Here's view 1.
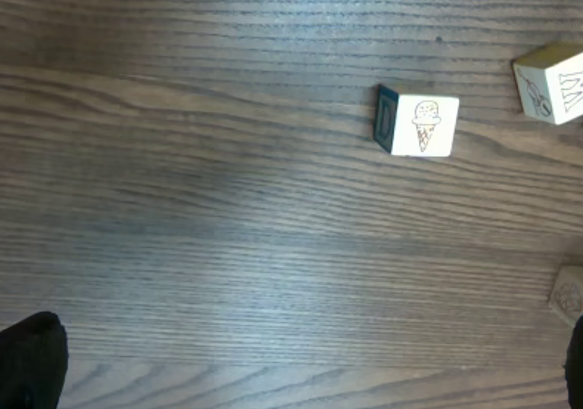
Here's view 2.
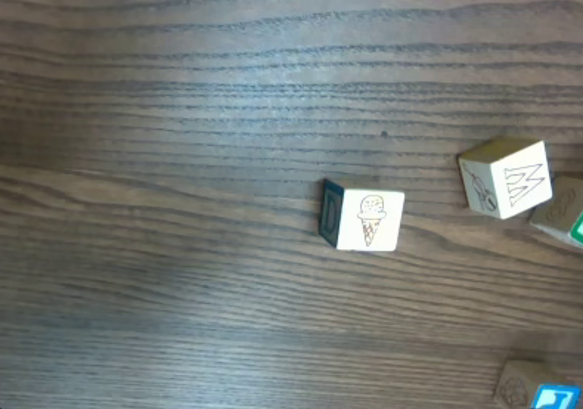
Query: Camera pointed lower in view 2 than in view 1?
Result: no
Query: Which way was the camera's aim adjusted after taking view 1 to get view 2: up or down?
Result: up
